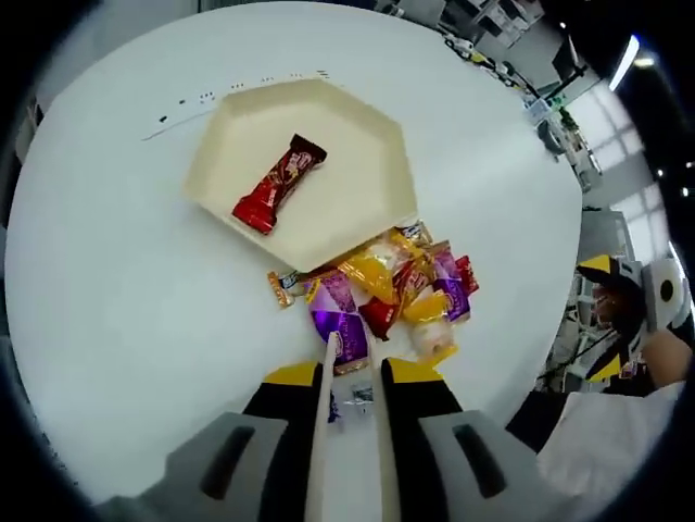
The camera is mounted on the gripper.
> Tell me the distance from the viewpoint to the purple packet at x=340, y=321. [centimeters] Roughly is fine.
16 centimeters
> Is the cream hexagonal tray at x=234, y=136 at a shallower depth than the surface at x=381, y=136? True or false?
True
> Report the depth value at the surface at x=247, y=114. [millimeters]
188 millimeters
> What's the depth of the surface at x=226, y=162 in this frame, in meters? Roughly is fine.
0.17 meters
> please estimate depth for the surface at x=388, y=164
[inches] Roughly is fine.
9 inches
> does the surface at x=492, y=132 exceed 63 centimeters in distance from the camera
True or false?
False
